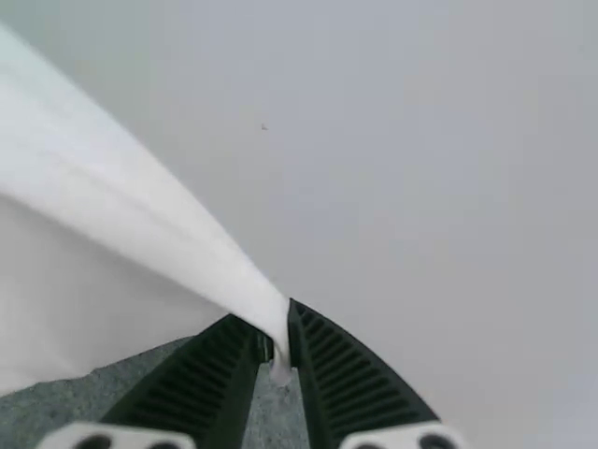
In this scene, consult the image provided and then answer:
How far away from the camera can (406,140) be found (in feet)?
0.830

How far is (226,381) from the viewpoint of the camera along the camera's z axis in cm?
9.2

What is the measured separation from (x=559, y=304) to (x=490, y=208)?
0.093 metres

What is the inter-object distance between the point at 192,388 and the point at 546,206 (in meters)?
0.240

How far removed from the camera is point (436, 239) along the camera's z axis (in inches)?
11.08

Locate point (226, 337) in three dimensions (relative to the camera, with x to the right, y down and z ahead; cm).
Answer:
(-1.7, 2.9, 10.5)

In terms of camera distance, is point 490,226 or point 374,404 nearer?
point 374,404

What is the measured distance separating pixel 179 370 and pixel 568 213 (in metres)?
0.252

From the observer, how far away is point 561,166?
0.243 m

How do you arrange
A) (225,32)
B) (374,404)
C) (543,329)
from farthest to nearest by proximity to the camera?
(543,329)
(225,32)
(374,404)

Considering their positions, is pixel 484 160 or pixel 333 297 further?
pixel 333 297

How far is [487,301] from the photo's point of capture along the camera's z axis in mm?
301

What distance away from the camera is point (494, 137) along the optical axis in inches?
9.39

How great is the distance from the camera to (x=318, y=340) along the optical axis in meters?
0.104

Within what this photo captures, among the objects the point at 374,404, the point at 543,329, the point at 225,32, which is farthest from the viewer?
the point at 543,329

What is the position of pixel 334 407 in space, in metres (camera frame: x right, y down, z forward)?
(0.008, 0.037, 0.085)

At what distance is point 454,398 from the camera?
363 millimetres

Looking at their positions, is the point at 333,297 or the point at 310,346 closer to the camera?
the point at 310,346

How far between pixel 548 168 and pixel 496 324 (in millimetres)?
124

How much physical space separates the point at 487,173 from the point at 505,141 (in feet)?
0.066

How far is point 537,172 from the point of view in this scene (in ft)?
0.803

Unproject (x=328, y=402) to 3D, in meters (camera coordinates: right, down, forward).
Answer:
(0.007, 0.037, 0.086)

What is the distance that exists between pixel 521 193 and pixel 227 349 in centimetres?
21.7
